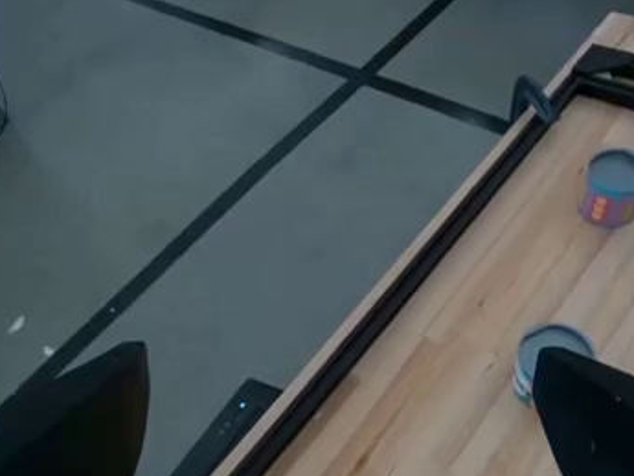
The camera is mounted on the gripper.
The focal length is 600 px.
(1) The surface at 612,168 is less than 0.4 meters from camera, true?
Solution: no
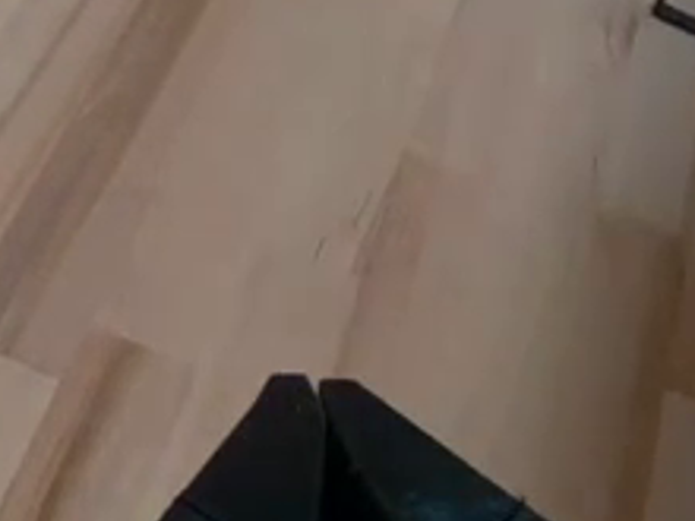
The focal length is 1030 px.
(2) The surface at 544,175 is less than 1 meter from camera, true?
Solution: yes
